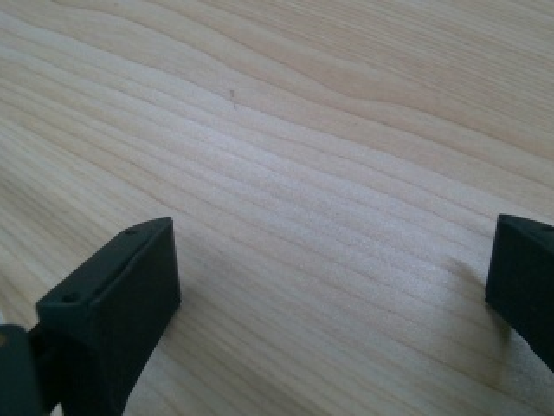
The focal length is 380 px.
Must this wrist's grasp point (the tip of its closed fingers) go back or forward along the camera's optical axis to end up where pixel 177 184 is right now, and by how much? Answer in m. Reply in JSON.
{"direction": "forward", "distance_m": 0.032}

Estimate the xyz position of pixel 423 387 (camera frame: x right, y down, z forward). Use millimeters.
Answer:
(44, 54, 110)

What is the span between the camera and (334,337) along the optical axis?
11.8 centimetres

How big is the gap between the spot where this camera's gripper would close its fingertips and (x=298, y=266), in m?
0.022

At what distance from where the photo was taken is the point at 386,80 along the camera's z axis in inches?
5.97

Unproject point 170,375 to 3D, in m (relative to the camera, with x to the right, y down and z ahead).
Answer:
(-0.031, 0.048, 0.110)

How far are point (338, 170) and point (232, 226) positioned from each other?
0.143ft

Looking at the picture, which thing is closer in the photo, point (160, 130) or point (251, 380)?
point (251, 380)

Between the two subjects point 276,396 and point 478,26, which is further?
point 478,26

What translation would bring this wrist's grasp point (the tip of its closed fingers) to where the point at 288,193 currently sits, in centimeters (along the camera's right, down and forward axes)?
(-1.2, -1.2, 2.6)

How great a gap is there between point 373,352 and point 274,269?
0.041 meters

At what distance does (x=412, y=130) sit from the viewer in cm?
14.2

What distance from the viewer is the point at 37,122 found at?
159 millimetres

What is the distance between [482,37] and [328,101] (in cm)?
7.4

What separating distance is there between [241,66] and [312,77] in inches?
1.21

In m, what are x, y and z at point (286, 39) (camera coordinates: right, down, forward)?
(0.004, -0.074, 0.165)

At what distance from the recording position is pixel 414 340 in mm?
115

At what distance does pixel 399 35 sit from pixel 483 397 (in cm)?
14.2

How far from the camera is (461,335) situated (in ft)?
0.374

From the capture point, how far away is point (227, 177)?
143 mm

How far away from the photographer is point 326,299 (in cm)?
12.3

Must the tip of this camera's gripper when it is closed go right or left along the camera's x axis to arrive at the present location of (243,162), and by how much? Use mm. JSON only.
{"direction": "left", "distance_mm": 29}

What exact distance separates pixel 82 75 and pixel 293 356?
5.74 inches

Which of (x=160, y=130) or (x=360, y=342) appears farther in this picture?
(x=160, y=130)

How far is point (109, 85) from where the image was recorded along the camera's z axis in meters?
0.164
